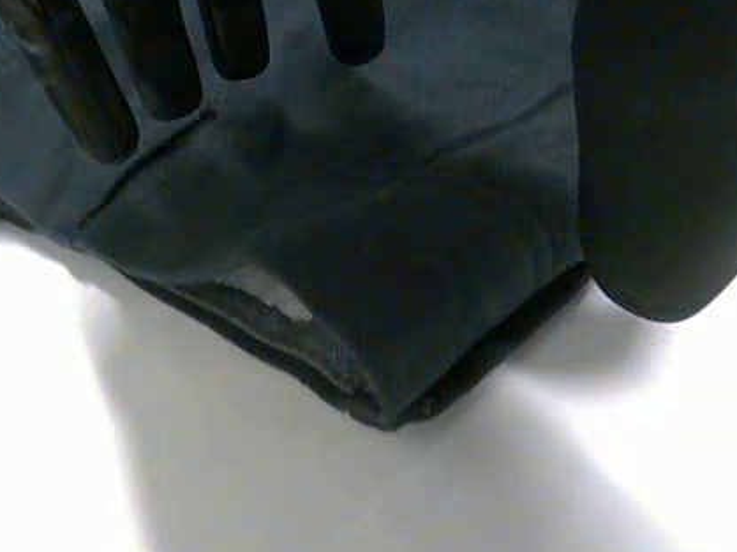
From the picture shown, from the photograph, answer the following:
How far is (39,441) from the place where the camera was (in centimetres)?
29.6

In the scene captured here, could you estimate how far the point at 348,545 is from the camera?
270mm

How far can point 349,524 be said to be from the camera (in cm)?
27.4

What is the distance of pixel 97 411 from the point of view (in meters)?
0.299

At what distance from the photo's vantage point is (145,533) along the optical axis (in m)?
0.278

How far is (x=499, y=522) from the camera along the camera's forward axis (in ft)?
0.885

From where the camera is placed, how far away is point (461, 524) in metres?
0.271
